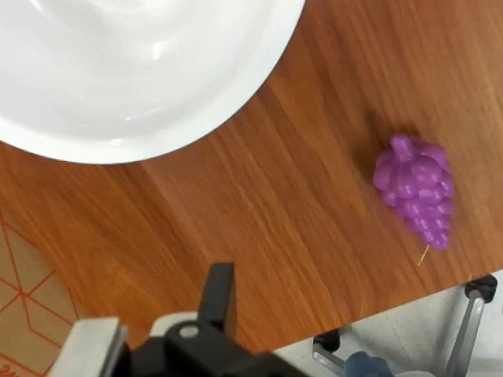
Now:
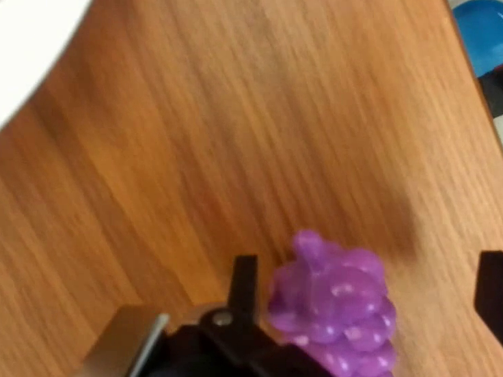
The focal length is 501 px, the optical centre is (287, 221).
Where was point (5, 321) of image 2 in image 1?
[224, 179]
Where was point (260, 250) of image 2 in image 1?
[370, 140]
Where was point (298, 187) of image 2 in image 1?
[397, 100]
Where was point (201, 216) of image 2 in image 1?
[334, 119]
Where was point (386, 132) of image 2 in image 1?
[460, 62]
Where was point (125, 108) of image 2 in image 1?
[289, 52]
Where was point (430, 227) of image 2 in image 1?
[486, 126]
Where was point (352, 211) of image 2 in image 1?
[433, 115]
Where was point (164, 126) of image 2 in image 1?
[313, 63]
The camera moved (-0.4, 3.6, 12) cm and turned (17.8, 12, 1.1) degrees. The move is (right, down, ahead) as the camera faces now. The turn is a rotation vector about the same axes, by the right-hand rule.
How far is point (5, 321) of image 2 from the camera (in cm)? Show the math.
Same point in image 1: (224, 179)
Lens distortion: small
Without the rotation = (224, 179) rotated by (-17.8, -12, -1.1) degrees = (110, 342)
Parallax in x = 110 - 5 = 105 px
Pixels from centre = 110 - 287 = -177 px
Depth = (focal length * move right - pixels from centre * move ahead) / parallax = (501 * (-0.4) - (-177) * 12) / 105 = (-200.4 - (-2124)) / 105 = 1923.6 / 105 = 18.3 cm
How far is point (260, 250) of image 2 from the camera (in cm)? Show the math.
Same point in image 1: (370, 140)
Lens distortion: small
Without the rotation = (370, 140) rotated by (-17.8, -12, -1.1) degrees = (263, 297)
Parallax in y = 297 - 250 = 47 px
Pixels from centre = 297 - 221 = 76 px
Depth = (focal length * move down - pixels from centre * move ahead) / parallax = (501 * 3.6 - 76 * 12) / 47 = (1803.6 - 912) / 47 = 891.6 / 47 = 19.0 cm
